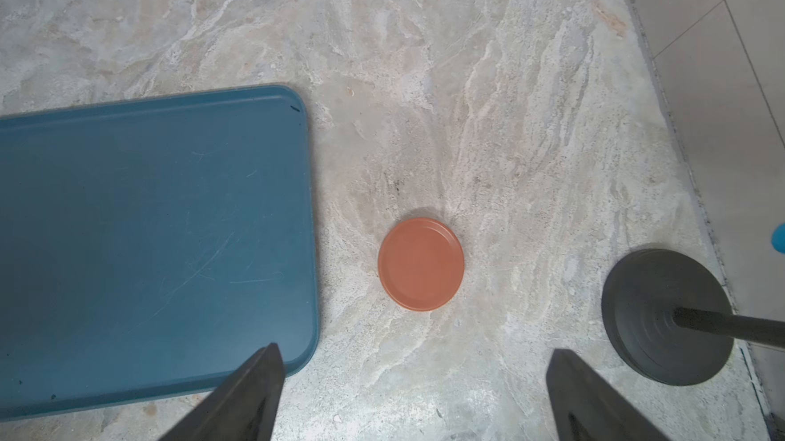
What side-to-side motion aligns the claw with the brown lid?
It's 0.007 m to the right.
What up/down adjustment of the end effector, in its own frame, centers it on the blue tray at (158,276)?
Shift 0.108 m down.
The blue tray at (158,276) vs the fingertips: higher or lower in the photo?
The blue tray at (158,276) is higher in the photo.
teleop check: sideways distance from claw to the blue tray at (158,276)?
That's 0.247 m to the left.
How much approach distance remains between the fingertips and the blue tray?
Something like 0.159 m.
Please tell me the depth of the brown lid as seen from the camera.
Around 0.283 m.
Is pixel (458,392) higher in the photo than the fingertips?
No.
